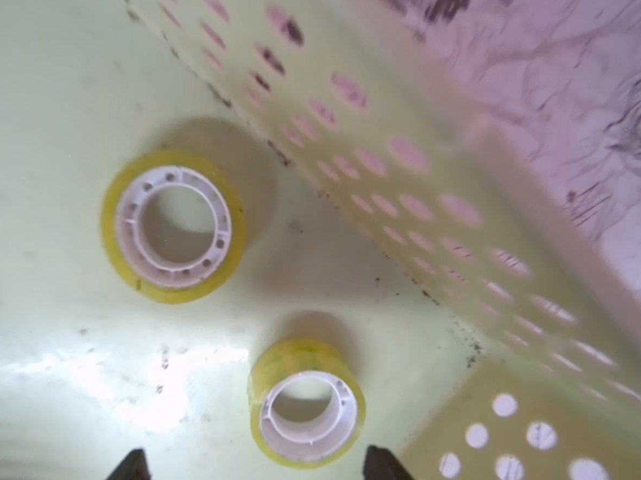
> How far would I have to move to get from point (22, 250) to point (496, 17) in a straight line?
a) 186 millimeters
b) 89 millimeters
c) 128 millimeters
a) 186 millimeters
> Find the distance between point (22, 250) and the camera.
a) 114 millimeters
b) 57 millimeters
a) 114 millimeters
> Point (479, 461) — depth?
a) 68 millimeters
b) 140 millimeters
c) 288 millimeters
b) 140 millimeters
> Where along the depth axis is point (326, 329), counting from the camera?
a) 99 millimeters
b) 148 millimeters
b) 148 millimeters
> does point (174, 309) exceed 310 millimeters in distance from the camera
a) Yes
b) No
b) No
> Estimate depth: point (97, 411).
a) 269 millimeters
b) 62 millimeters
c) 129 millimeters
d) 562 millimeters
c) 129 millimeters
